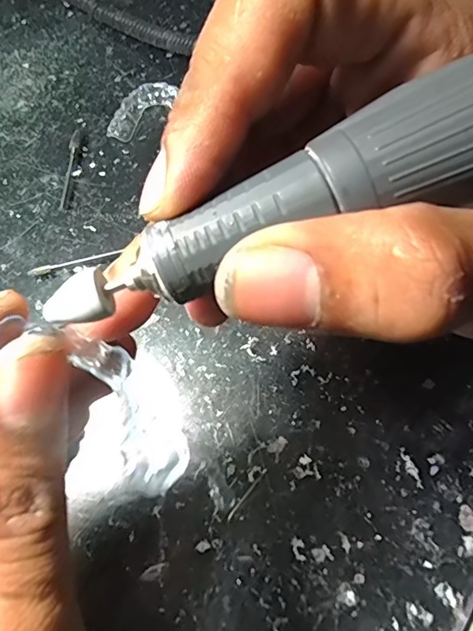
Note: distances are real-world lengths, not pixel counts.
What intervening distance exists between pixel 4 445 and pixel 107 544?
11.5 cm

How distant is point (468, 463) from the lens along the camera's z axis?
193mm

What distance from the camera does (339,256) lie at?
0.074m

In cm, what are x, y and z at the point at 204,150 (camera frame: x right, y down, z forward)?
(-0.6, -3.0, 8.0)

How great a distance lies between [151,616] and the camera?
0.587ft

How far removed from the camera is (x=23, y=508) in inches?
3.50

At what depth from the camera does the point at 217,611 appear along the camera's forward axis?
0.180 m

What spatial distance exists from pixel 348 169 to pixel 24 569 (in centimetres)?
8.7

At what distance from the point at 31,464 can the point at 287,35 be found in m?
0.088

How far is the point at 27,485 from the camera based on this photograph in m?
0.089

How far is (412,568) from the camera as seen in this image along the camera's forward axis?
183 millimetres

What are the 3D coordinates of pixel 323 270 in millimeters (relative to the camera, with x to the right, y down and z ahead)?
(14, -8, 75)

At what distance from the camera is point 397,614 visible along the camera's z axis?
178 millimetres

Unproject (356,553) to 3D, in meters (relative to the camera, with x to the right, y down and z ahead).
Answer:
(0.043, 0.082, 0.186)

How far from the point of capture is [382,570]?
18.4 centimetres

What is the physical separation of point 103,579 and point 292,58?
0.593 feet
